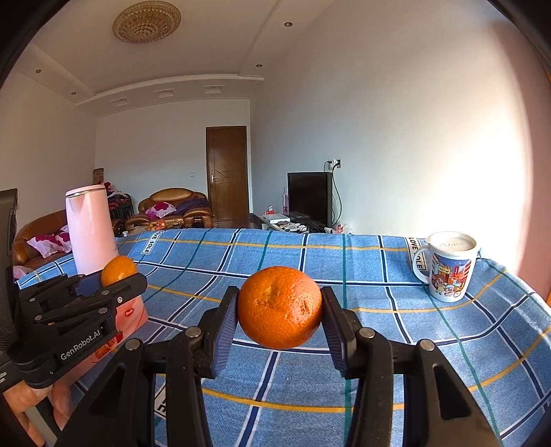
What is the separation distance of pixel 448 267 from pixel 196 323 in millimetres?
372

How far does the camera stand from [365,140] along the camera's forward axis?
4.265 ft

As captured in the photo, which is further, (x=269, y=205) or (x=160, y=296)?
(x=269, y=205)

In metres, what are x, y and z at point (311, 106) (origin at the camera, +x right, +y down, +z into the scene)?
(0.345, -1.337, 1.851)

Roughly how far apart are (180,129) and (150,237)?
162.75 inches

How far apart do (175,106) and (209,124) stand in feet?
2.914

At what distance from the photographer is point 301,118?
2100 millimetres

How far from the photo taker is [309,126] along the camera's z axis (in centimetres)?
197.4

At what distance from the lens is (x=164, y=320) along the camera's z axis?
0.252 meters

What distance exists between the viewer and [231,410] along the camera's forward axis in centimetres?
13.5

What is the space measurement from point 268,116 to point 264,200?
149.8 cm

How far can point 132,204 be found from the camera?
354.6 centimetres

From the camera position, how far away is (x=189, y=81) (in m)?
2.719

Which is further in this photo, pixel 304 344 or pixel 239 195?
pixel 239 195

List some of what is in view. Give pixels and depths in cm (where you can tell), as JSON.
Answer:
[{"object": "low stand", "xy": [266, 220], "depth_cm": 231.6}, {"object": "round ornate ceiling lamp", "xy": [146, 21]}, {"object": "stepped white ceiling", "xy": [214, 51]}, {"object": "wall socket", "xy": [335, 162], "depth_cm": 165.2}, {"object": "black television", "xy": [308, 197], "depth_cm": 187.2}, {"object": "dark brown door", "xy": [227, 175], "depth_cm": 427.1}]

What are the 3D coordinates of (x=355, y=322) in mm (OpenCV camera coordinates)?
(34, 37, 83)

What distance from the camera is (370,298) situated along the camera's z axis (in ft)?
0.983

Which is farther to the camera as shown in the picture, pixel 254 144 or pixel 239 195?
pixel 239 195
